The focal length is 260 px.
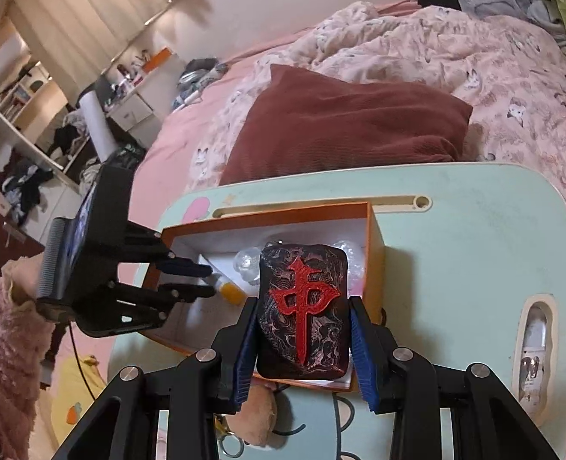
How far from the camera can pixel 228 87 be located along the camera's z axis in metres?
1.108

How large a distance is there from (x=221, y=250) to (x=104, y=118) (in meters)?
1.714

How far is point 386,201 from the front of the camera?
0.251m

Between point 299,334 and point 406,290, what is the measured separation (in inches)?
5.45

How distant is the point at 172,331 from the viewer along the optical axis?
281 mm

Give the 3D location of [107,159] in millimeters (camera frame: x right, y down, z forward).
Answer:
(-1182, -470, 1434)

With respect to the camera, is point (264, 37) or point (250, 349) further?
point (264, 37)

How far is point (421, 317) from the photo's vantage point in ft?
0.591

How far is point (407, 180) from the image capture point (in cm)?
25.1

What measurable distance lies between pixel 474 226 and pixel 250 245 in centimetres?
22.0

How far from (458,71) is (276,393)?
0.726 meters

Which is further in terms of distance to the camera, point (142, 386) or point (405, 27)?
point (405, 27)

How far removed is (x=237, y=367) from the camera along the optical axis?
0.245 feet

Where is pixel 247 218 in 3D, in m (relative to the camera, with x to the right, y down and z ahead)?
(-0.032, -0.010, 0.237)

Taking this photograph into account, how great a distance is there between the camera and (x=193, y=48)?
1236 millimetres

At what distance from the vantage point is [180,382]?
6.3cm

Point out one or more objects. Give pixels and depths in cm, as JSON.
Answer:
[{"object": "mahjong tile", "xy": [305, 309], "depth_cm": 10.2}, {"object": "mint lap table", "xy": [474, 254], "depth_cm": 18.1}]
